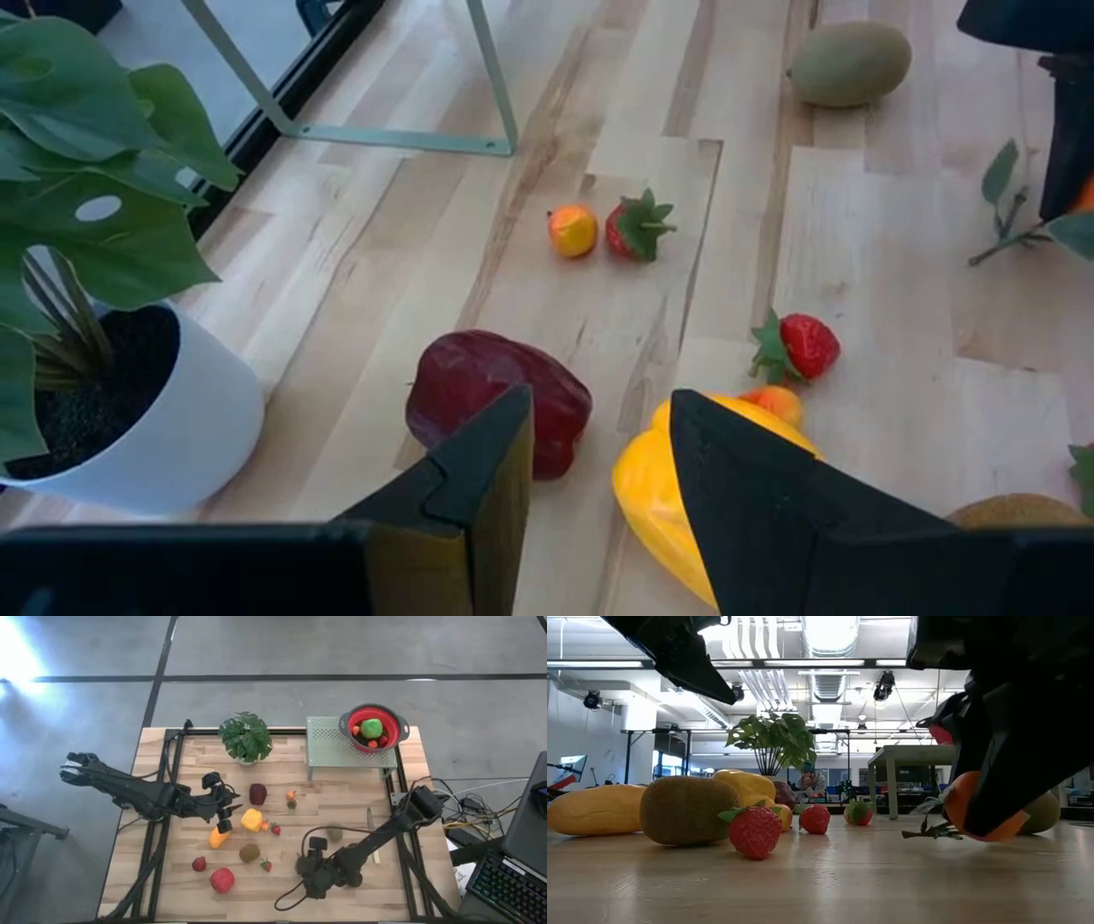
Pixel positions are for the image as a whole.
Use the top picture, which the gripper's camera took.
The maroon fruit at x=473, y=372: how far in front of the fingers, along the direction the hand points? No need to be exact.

12 cm

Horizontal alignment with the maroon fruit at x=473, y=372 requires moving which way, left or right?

left

